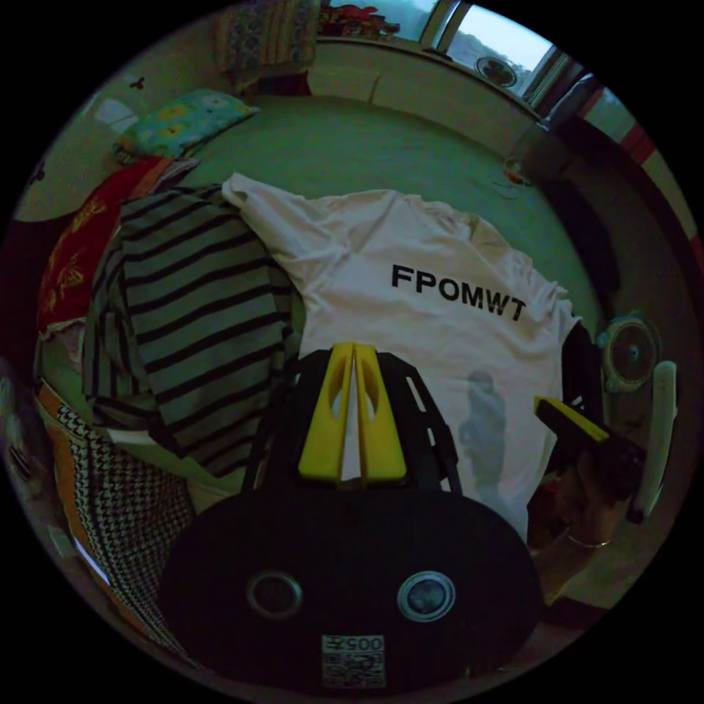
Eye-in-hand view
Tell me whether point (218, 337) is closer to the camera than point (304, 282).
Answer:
yes
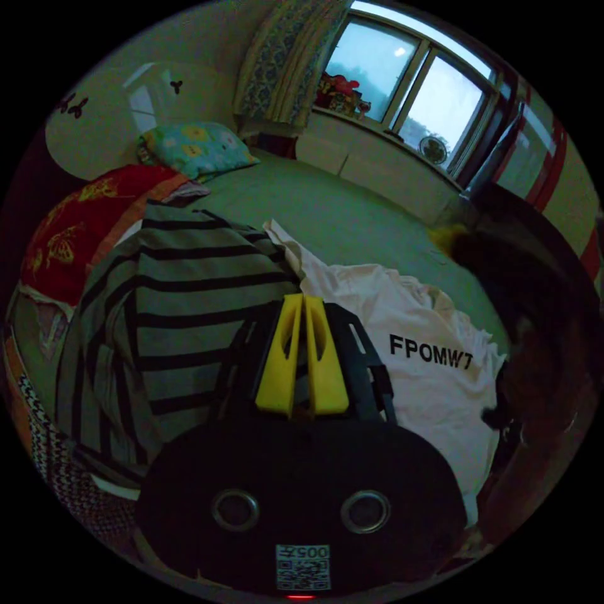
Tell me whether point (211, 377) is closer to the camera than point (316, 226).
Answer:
yes
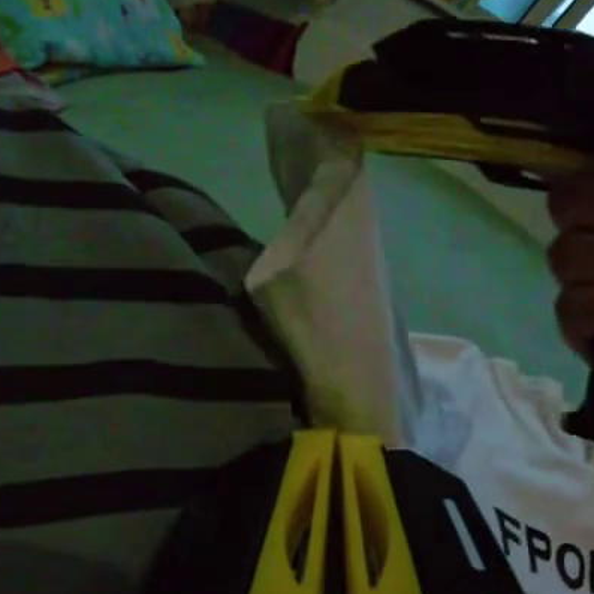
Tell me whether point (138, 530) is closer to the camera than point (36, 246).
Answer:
yes
